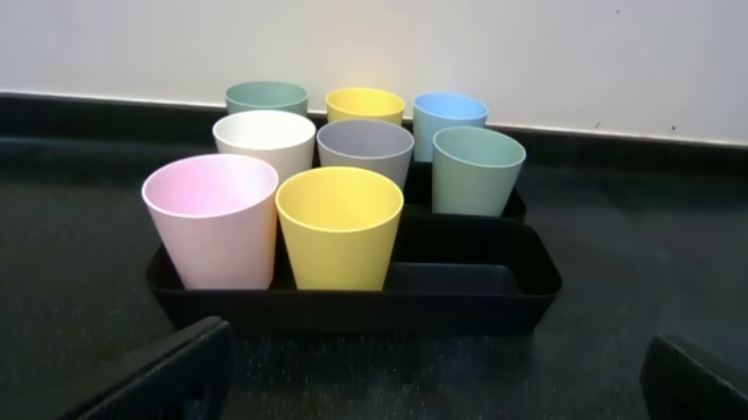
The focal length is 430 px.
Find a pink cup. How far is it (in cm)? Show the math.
Position in the image: (207, 194)
Edge pixels: (209, 154), (209, 287)
Size in the image = 287 - 154 = 133 px
True size: about 9.2 cm
Depth = focal length * true size / size in the image = 430 * 9.2 / 133 = 29.7 cm
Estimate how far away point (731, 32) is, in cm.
47.5
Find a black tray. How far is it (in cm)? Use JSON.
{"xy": [473, 278], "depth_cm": 35.2}
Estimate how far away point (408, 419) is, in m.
0.25
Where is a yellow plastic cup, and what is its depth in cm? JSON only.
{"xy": [340, 201], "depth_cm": 31.4}
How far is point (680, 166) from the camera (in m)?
0.56
